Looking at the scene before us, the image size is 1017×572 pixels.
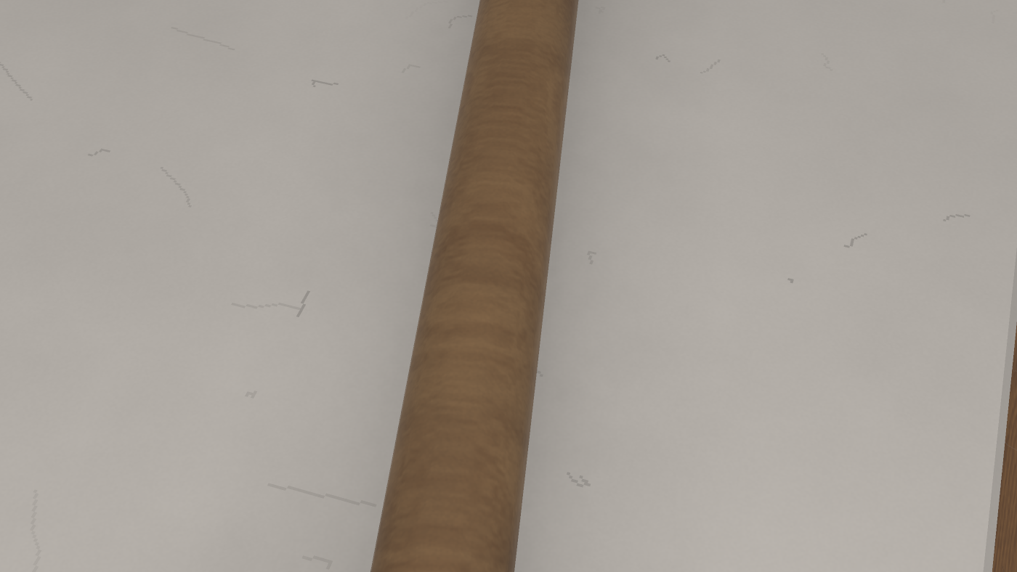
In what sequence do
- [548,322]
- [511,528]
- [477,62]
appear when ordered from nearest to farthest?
[511,528] < [548,322] < [477,62]

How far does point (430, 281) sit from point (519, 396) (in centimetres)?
3.5

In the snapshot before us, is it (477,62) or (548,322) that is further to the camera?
(477,62)

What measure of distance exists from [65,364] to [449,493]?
0.324 feet

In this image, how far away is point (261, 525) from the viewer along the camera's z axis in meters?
0.26

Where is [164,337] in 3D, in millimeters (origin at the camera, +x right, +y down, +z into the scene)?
(-73, 11, 294)

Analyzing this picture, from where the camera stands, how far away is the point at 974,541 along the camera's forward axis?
0.26 meters

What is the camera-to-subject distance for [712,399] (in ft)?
0.93

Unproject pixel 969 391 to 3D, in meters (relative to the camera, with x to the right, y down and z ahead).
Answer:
(0.095, 0.022, 0.286)

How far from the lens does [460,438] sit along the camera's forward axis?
24.6 centimetres

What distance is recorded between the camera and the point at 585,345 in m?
0.29

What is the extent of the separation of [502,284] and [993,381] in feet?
0.34

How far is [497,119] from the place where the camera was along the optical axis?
0.30 metres

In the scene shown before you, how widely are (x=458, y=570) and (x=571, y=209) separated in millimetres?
115

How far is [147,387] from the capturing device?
28.6cm

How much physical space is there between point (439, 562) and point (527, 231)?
8.1 cm

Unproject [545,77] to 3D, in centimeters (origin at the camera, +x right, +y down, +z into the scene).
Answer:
(0.9, -4.8, 31.7)

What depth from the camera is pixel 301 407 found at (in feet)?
0.93

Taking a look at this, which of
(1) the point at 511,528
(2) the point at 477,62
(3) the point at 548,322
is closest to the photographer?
(1) the point at 511,528

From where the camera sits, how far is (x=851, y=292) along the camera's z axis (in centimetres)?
30.5

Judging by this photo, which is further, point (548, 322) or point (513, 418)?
point (548, 322)

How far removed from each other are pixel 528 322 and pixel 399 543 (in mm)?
57
